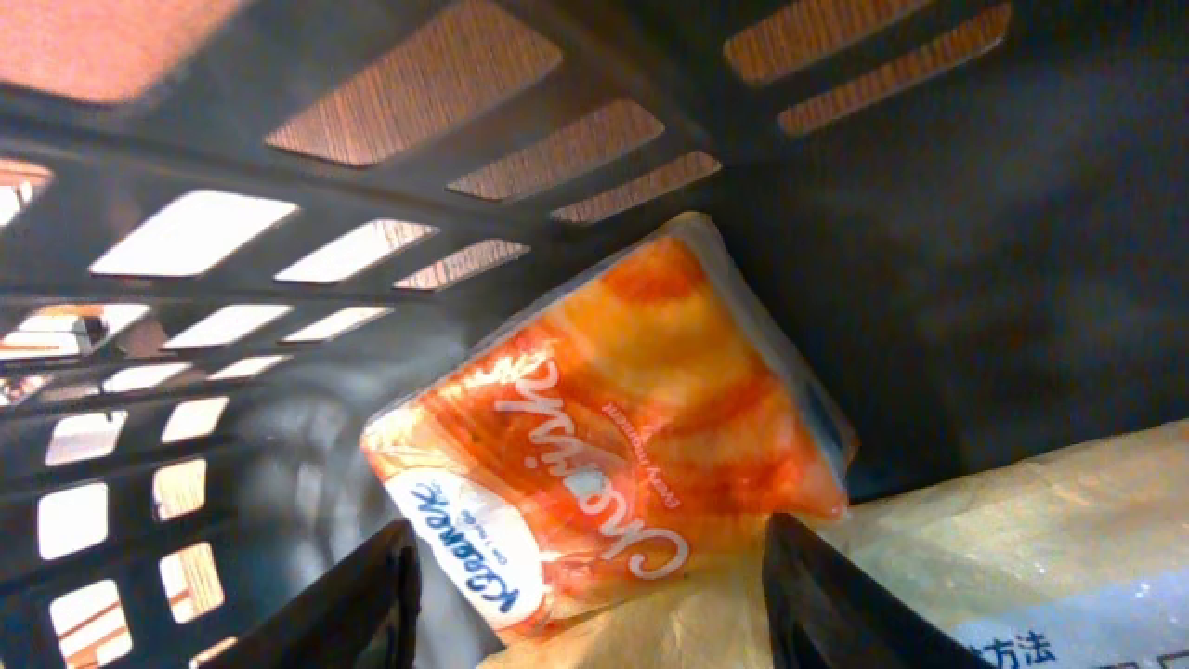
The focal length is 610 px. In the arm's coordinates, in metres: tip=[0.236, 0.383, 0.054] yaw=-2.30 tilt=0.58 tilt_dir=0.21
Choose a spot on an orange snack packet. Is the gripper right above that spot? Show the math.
Orange snack packet: pixel (632, 446)
Going straight down, the gripper lands at: (597, 542)
Error right in the picture ≈ 0.005 m
Error up in the picture ≈ 0.017 m
Picture right, in the arm's axes = (cos(yaw), sin(yaw)) = (cos(-2.30), sin(-2.30)) = (-0.666, -0.746)
Picture up, in the arm's axes = (-sin(yaw), cos(yaw)) = (0.746, -0.666)
Move = error right × picture right + error up × picture up = 0.005 × (-0.666, -0.746) + 0.017 × (0.746, -0.666) = (0.009, -0.015) m
Goal = tip + move = (0.236, 0.383) + (0.009, -0.015) = (0.245, 0.368) m
Length of the move = √(0.009² + (-0.015)²) = 0.017 m
Lined up (within 0.02 m)? 0.017 < 0.02, so yes
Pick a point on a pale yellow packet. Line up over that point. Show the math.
Pale yellow packet: pixel (1041, 539)
Going straight down, the gripper lands at: (597, 542)
Error right in the picture ≈ 0.059 m
Error up in the picture ≈ 0.012 m
Picture right, in the arm's axes = (cos(yaw), sin(yaw)) = (cos(-2.30), sin(-2.30)) = (-0.666, -0.746)
Picture up, in the arm's axes = (-sin(yaw), cos(yaw)) = (0.746, -0.666)
Move = error right × picture right + error up × picture up = 0.059 × (-0.666, -0.746) + 0.012 × (0.746, -0.666) = (-0.030, -0.052) m
Goal = tip + move = (0.236, 0.383) + (-0.030, -0.052) = (0.206, 0.331) m
Length of the move = √((-0.030)² + (-0.052)²) = 0.060 m
Lined up to begin with (within 0.02 m)? 0.060 ≥ 0.02, so no
